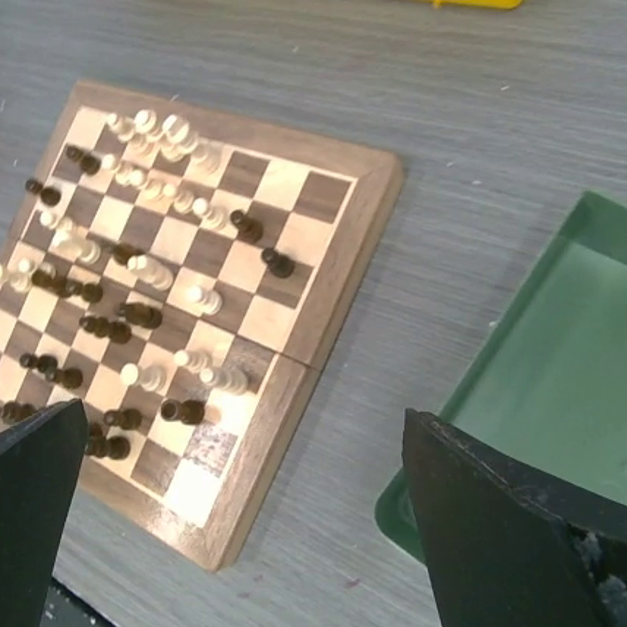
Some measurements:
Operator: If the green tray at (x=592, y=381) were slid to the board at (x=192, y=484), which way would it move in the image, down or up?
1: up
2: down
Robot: 2
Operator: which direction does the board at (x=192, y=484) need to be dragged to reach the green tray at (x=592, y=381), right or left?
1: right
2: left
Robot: 1
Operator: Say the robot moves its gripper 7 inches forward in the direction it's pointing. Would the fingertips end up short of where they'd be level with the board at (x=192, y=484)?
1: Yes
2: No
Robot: 2
